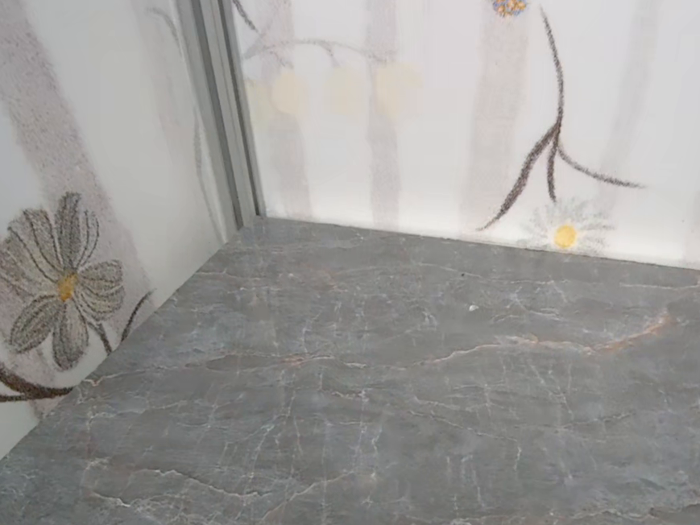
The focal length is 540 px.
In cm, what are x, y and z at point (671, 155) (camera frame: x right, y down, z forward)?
(25.9, -7.9, 42.8)

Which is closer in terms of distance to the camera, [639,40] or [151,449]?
[151,449]

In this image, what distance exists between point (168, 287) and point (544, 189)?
0.341 meters

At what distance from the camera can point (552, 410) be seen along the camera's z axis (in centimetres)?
30.1

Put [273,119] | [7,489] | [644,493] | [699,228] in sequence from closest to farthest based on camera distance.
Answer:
[644,493], [7,489], [699,228], [273,119]

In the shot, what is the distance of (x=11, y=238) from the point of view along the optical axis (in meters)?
0.358

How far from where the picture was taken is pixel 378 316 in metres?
0.389

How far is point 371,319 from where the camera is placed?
15.24 inches

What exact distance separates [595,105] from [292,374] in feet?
1.014

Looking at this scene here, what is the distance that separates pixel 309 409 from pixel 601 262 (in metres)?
0.267

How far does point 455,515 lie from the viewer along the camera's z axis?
0.249 m

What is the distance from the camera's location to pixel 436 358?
34.6cm

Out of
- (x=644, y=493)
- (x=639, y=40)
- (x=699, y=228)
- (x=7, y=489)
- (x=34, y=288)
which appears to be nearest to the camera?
(x=644, y=493)

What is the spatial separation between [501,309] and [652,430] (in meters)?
0.131

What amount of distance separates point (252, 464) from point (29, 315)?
0.624 ft

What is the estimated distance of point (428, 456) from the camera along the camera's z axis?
28.0cm

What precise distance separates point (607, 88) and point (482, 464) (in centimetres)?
30.3

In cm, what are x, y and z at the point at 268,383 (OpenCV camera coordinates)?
(-5.0, 7.3, 33.9)

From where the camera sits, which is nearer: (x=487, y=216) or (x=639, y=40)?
(x=639, y=40)

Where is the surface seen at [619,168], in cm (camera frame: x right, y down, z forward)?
(22.6, -7.1, 44.6)

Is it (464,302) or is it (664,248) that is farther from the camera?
(664,248)

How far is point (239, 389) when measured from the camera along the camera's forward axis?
0.336 m

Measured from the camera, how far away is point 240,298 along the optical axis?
42.0 cm
